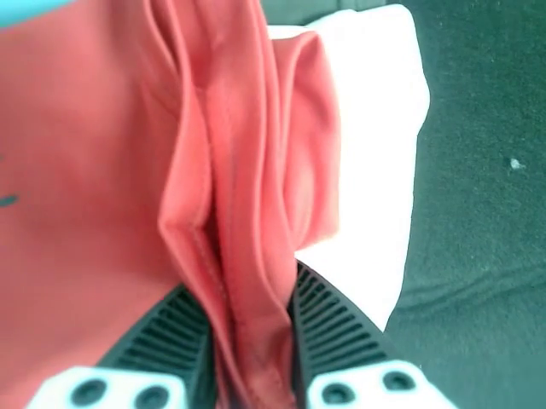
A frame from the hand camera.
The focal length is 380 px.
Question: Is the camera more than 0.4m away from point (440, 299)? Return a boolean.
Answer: False

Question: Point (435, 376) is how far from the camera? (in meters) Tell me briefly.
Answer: From the lens, point (435, 376) is about 0.230m away.

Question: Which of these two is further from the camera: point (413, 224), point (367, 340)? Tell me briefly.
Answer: Out of point (413, 224) and point (367, 340), the one further from the camera is point (413, 224).

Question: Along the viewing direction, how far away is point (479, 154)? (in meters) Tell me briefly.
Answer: In this image, the depth of point (479, 154) is roughly 0.250m.

